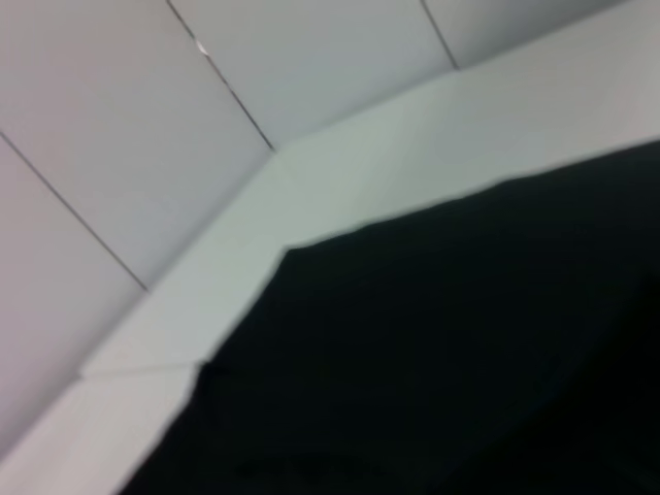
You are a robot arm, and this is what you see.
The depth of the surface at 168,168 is 1076 mm.
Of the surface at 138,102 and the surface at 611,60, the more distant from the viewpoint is the surface at 138,102.
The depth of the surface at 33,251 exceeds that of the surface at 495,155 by 216 mm.
